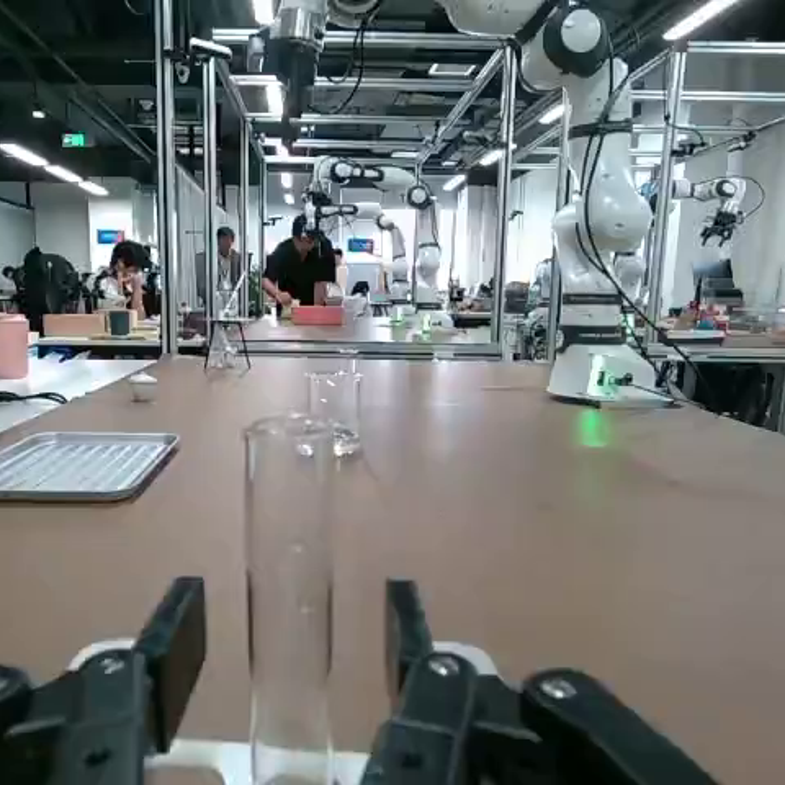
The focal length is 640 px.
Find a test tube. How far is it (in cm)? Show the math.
Position in the image: (290, 493)
Edges: (248, 599), (333, 599)
Size in pixels = 333 - 248 = 85 px
Physical size ≈ 1.8 cm
Depth = focal length × physical size / size in pixels = 640 × 1.8 / 85 = 13.6 cm
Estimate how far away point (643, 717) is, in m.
0.314
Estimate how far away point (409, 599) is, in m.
0.132
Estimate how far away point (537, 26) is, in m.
1.141
